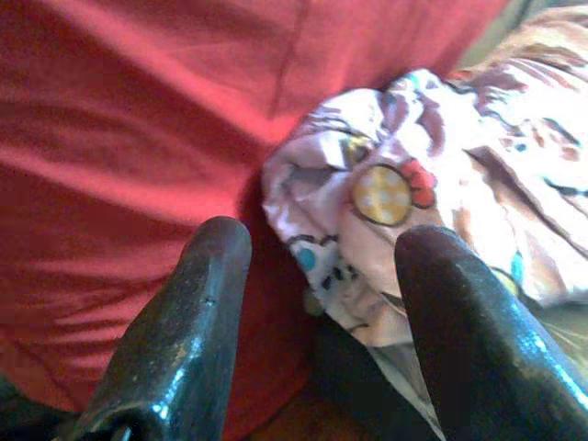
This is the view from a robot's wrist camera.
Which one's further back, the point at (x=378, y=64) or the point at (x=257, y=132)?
the point at (x=378, y=64)
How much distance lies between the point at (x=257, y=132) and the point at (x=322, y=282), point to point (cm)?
19.1 cm
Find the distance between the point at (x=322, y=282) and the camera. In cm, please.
43.5 cm
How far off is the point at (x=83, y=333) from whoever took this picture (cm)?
33.5 cm
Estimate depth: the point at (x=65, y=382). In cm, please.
36.9 cm
